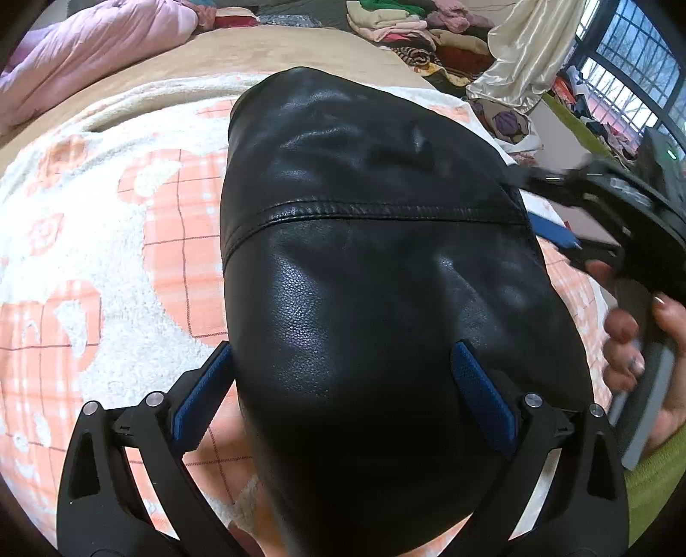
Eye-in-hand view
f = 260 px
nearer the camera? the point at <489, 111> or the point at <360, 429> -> the point at <360, 429>
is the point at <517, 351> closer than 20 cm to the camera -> yes
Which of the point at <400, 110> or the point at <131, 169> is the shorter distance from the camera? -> the point at <400, 110>
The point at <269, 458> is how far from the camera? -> about 7.7 cm
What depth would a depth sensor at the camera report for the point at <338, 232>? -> about 10.3 cm
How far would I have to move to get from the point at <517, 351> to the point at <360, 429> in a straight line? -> about 8.7 cm
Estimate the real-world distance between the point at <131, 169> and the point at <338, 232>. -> about 27.0 cm
